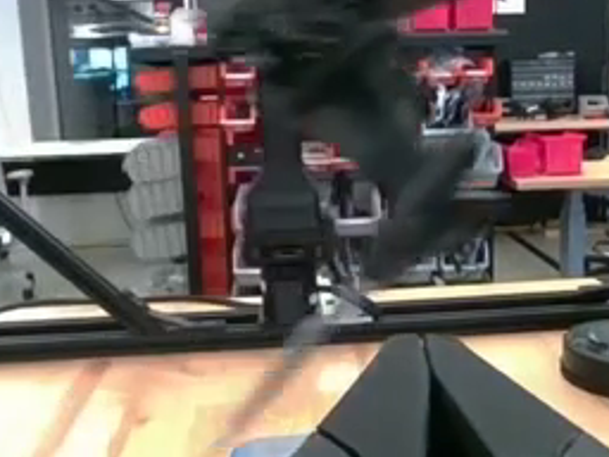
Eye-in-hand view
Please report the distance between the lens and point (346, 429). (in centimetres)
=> Around 7.4 centimetres
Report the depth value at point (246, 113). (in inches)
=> Around 95.0 inches
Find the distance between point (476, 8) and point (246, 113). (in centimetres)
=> Around 76.1 centimetres
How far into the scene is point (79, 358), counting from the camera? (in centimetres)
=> Around 74.7 centimetres
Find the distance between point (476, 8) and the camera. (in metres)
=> Around 2.206 metres
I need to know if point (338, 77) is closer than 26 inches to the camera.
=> Yes
